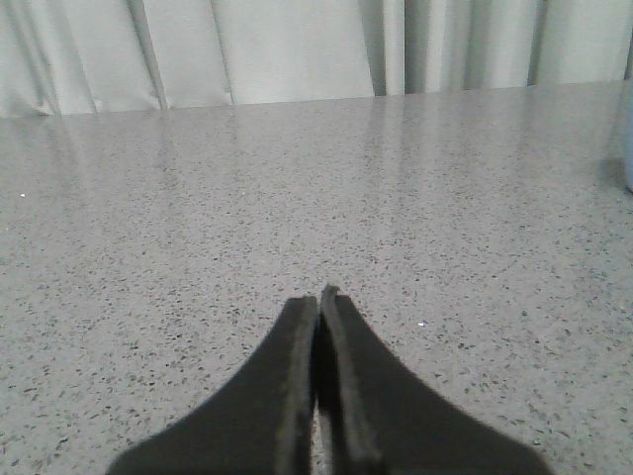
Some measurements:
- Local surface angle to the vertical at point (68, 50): 3 degrees
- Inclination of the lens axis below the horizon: 29 degrees
